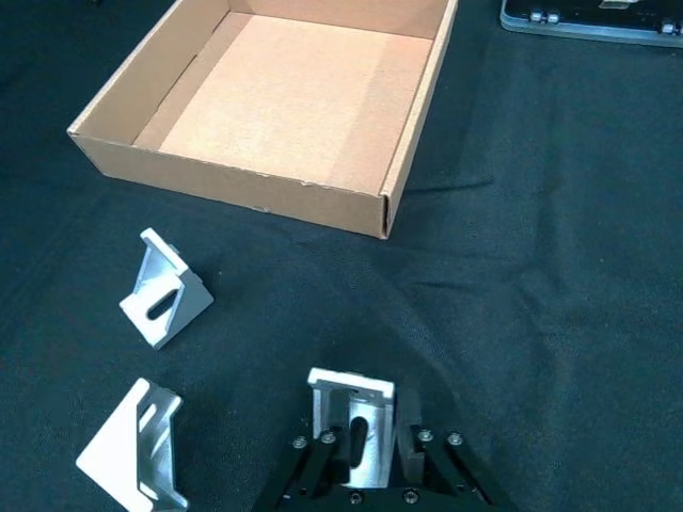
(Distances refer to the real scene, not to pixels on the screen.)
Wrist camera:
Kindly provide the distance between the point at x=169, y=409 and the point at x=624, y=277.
About 0.249 m.
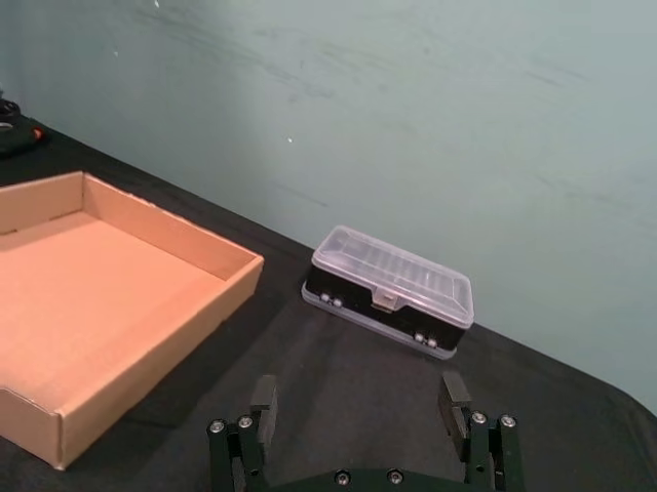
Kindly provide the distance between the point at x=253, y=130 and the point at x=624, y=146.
About 0.591 m.
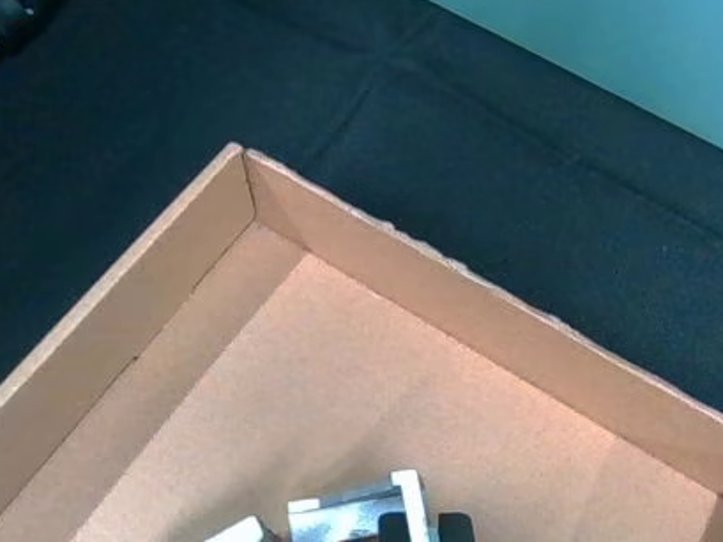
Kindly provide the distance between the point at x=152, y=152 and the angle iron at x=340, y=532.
About 0.163 m.
